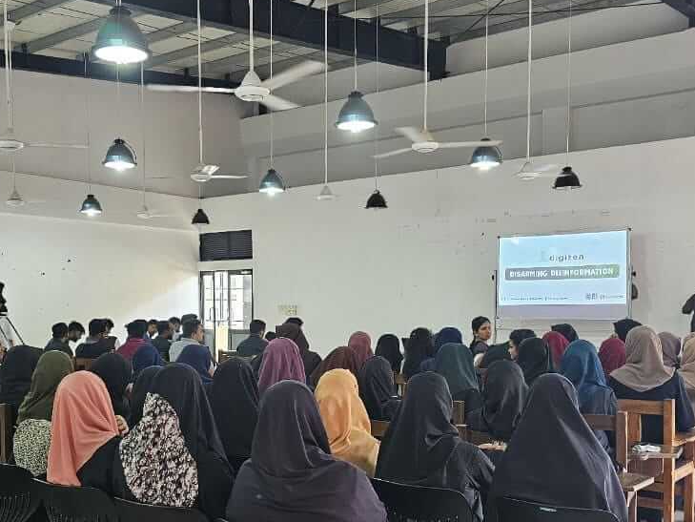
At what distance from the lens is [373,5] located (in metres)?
9.43

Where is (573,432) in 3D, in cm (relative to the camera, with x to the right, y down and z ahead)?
(75, 58, 277)

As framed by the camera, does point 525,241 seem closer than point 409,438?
No

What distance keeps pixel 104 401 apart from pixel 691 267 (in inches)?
286

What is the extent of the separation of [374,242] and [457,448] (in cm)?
821

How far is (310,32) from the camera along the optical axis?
898 centimetres

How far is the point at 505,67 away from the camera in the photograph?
420 inches

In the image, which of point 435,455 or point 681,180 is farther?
point 681,180

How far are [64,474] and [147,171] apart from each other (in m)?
9.65

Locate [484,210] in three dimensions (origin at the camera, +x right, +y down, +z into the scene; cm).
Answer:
(166, -60, 1023)

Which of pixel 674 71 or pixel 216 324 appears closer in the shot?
pixel 674 71

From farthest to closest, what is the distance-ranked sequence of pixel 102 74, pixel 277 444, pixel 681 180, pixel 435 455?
pixel 102 74 → pixel 681 180 → pixel 435 455 → pixel 277 444

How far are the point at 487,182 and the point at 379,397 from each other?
18.8 ft

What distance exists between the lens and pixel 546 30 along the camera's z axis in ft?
34.5

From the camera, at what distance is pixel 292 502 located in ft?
7.88

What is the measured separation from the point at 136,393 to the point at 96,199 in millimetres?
8165

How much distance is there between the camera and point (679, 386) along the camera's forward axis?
207 inches

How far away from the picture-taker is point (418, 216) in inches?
426

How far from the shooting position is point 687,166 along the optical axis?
893cm

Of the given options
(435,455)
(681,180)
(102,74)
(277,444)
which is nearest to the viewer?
(277,444)

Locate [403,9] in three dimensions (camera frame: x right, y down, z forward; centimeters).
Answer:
(61, -286, 971)

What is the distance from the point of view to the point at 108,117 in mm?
11817

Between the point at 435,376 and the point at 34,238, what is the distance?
894 cm
